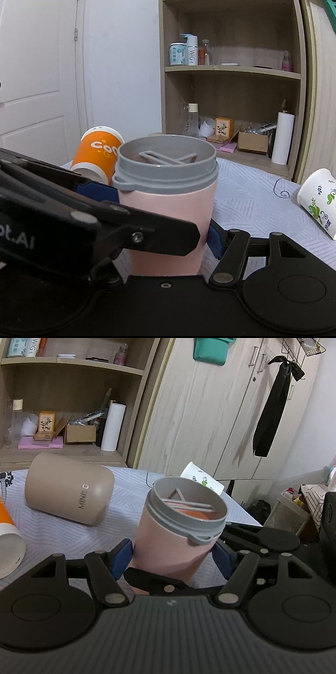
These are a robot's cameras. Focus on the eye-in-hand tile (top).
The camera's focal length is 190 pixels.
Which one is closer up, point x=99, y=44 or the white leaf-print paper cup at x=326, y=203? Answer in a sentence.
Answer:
Out of point x=99, y=44 and the white leaf-print paper cup at x=326, y=203, closest to the camera is the white leaf-print paper cup at x=326, y=203.
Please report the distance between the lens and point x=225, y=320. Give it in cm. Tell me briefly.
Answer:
The distance between the lens and point x=225, y=320 is 4 cm.
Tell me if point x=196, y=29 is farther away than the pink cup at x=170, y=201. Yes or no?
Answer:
Yes
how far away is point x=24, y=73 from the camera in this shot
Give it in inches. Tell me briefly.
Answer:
Point x=24, y=73 is at a depth of 32 in.
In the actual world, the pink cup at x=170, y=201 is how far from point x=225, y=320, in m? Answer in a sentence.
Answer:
Between the pink cup at x=170, y=201 and point x=225, y=320, the distance is 0.06 m.
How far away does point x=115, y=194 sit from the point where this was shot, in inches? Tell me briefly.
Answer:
The range from the camera to point x=115, y=194 is 6 in.
